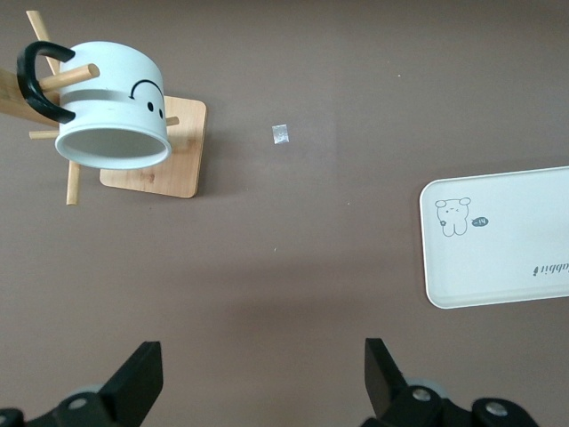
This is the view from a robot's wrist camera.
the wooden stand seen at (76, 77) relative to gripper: Left by 141mm, up by 154mm, forward by 93mm.
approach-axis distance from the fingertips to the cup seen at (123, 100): 135mm.
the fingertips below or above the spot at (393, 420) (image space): Above.
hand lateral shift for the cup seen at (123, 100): Left by 127mm.
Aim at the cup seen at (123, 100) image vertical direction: Up.
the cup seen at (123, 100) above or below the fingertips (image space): Above.
